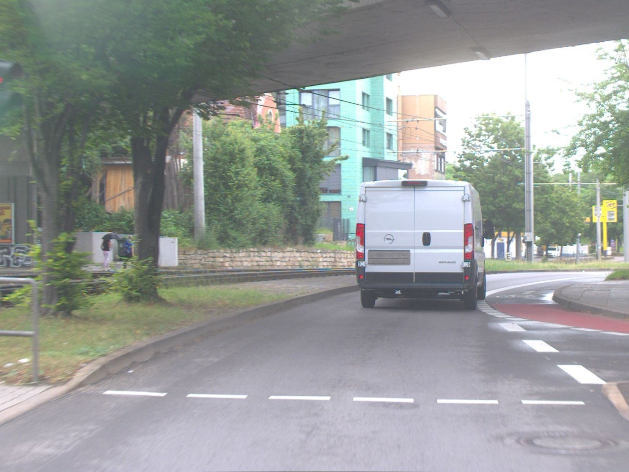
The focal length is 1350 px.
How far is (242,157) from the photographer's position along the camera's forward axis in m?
74.7

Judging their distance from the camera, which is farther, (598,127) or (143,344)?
(598,127)

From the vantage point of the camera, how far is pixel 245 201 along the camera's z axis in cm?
7468

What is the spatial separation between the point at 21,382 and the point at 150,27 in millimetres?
6298

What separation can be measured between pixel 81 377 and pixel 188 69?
5.48 m

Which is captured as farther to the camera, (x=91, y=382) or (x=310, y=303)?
(x=310, y=303)

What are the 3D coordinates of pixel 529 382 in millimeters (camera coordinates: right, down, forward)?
(2033, 1373, 12738)

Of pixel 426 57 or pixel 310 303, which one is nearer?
pixel 310 303

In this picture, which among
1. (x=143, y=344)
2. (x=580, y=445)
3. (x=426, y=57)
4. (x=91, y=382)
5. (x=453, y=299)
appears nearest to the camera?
(x=580, y=445)

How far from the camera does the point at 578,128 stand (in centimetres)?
4912

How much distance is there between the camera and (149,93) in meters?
18.1

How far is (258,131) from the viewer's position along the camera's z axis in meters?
79.6

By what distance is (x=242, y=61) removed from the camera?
17220 mm

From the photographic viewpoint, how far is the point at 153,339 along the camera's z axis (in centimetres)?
1496

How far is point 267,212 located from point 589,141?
32032mm

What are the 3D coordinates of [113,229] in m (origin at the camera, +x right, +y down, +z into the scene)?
(-10.57, -0.34, 70.76)

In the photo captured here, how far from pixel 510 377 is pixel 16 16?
592cm

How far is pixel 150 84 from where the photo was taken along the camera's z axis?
1783 centimetres

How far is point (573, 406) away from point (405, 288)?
11.1 meters

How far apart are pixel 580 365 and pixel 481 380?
1.89 m

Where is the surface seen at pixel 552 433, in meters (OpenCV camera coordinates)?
(1.73, 1.42, 9.78)

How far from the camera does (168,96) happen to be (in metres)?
17.2

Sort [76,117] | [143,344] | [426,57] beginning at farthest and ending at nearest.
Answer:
[426,57] > [76,117] > [143,344]
